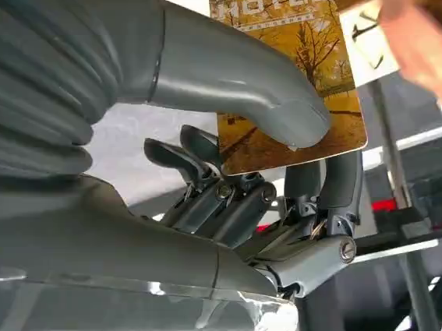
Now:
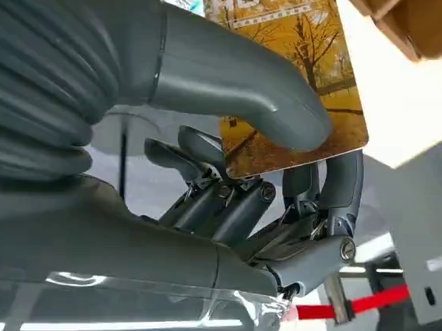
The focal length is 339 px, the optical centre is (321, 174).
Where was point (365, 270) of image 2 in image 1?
[278, 205]
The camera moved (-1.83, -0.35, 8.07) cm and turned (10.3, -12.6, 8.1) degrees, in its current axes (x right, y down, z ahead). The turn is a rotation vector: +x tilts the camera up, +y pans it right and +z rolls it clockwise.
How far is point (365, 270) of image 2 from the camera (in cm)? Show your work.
Same point in image 1: (278, 205)
Lens distortion: small
Without the rotation = (278, 205) rotated by (-10.3, 12.6, -8.1) degrees = (362, 269)
Shift in x = 362 - 365 = -3 px, too small to triangulate
Depth: about 389.8 cm
